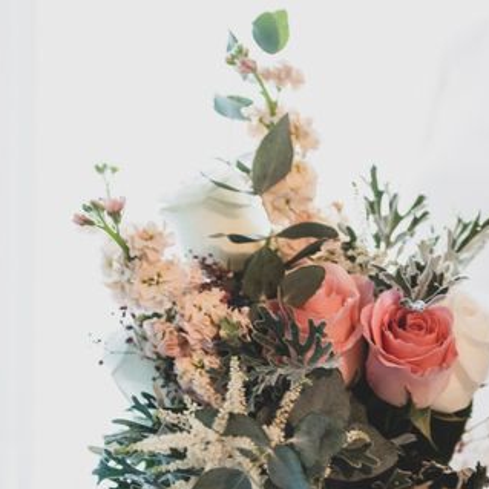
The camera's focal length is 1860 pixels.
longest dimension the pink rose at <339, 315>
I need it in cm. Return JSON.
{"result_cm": 6.2}
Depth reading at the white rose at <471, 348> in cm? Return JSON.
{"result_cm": 99.6}
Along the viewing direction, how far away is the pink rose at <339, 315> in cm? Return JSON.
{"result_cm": 95.2}
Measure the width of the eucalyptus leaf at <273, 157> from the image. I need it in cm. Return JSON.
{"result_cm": 2.0}
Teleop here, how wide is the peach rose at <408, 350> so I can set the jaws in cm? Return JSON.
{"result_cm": 4.6}
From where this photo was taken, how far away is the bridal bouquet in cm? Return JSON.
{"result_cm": 92.8}
